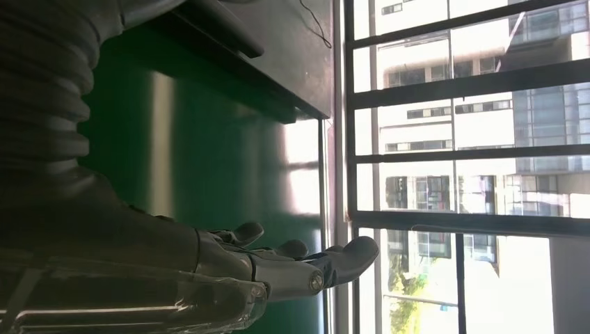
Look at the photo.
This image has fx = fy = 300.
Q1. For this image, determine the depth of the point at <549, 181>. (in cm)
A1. About 187.8 centimetres.

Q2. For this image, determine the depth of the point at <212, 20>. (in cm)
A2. About 33.5 centimetres.

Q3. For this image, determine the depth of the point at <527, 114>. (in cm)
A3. About 193.4 centimetres.

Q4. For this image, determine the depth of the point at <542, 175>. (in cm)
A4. About 189.7 centimetres.

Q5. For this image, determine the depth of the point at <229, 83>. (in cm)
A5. About 45.1 centimetres.

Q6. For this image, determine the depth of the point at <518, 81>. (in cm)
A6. About 193.7 centimetres.

